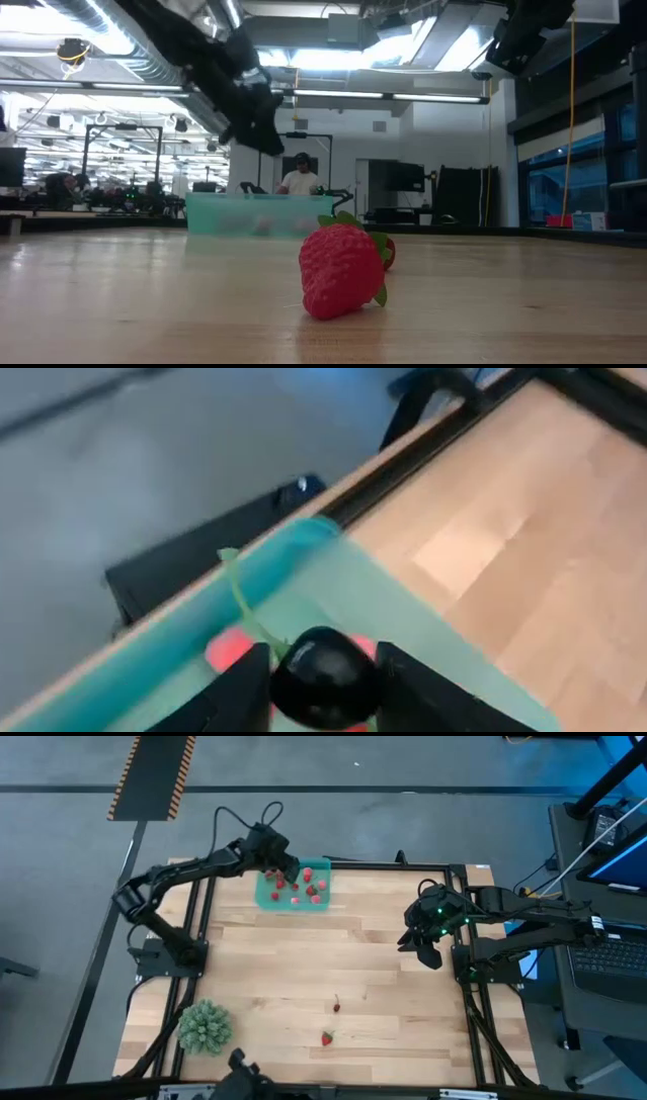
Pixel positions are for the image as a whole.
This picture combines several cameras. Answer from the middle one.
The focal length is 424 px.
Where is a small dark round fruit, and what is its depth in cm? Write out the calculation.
Position in the image: (325, 677)
Endpoints: (301, 723), (357, 644)
Apparent size = √((357 − 301)² + (723 − 644)²) = 97 px
Real size ≈ 2.3 cm
Distance = focal length × real size ÷ apparent size = 424 × 2.3 ÷ 97 = 10.1 cm
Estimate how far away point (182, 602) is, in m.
0.222
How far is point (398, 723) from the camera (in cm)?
8.3
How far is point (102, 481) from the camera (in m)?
1.436
